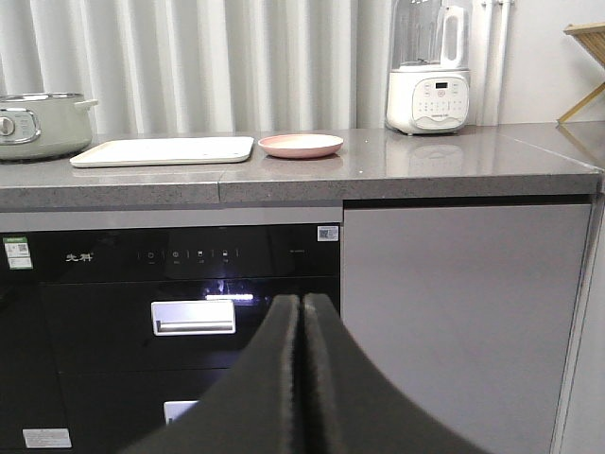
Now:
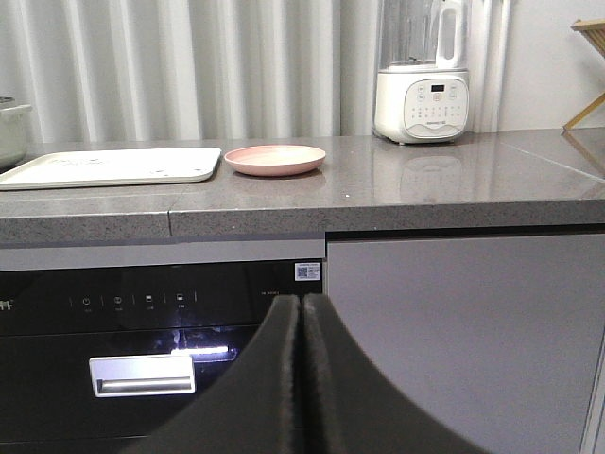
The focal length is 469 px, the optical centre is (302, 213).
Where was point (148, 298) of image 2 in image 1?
[200, 253]
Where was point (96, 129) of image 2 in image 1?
[143, 122]
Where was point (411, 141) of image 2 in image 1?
[418, 132]
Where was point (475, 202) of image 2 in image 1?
[465, 176]
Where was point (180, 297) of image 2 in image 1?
[225, 253]
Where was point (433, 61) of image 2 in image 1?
[438, 62]
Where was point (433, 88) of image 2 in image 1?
[437, 85]
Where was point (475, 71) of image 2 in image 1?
[477, 70]
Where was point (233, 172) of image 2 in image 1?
[266, 155]
